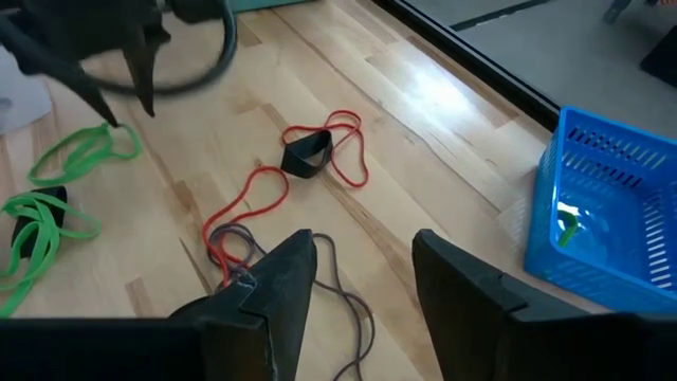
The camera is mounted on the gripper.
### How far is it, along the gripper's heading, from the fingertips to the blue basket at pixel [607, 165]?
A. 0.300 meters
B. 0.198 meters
B

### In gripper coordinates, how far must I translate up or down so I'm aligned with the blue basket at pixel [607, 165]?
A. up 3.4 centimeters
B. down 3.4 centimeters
B

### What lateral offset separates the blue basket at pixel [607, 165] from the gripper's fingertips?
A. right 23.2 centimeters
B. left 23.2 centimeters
A

